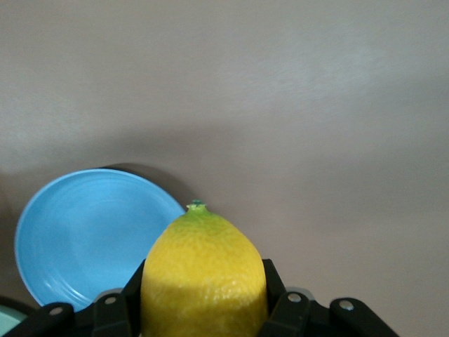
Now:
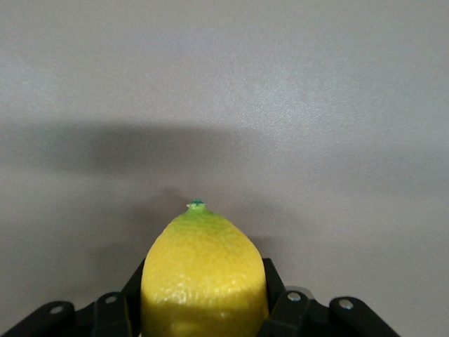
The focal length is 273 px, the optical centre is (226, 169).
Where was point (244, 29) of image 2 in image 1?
[391, 74]
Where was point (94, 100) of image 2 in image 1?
[312, 136]
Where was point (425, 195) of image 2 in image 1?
out of view
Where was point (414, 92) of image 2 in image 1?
out of view
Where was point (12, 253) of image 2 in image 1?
[278, 231]
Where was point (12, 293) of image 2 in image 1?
[280, 253]
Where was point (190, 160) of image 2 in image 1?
[370, 156]
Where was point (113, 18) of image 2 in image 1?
[317, 89]
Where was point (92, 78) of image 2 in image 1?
[310, 124]
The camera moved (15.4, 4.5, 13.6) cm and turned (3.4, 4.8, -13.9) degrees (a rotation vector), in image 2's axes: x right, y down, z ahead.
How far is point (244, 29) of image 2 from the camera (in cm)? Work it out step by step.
Same point in image 1: (391, 74)
Lens distortion: small
Without the rotation = (391, 74) rotated by (-3.4, -4.8, 13.9) degrees = (374, 133)
Disparity in x = 374 - 244 = 130 px
Pixels from centre = 374 - 226 = 148 px
Depth = (focal length × move right - pixels from centre × move ahead) / disparity = (273 × 15.4 - 148 × 13.6) / 130 = (4204.2 - 2012.8) / 130 = 2191.4 / 130 = 16.9 cm
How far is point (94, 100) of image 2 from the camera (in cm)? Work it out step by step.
Same point in image 1: (312, 136)
Lens distortion: small
Without the rotation = (312, 136) rotated by (-3.4, -4.8, 13.9) degrees = (291, 171)
Disparity in x = 291 - 94 = 197 px
Pixels from centre = 291 - 226 = 65 px
Depth = (focal length × move right - pixels from centre × move ahead) / disparity = (273 × 15.4 - 65 × 13.6) / 197 = (4204.2 - 884) / 197 = 3320.2 / 197 = 16.9 cm
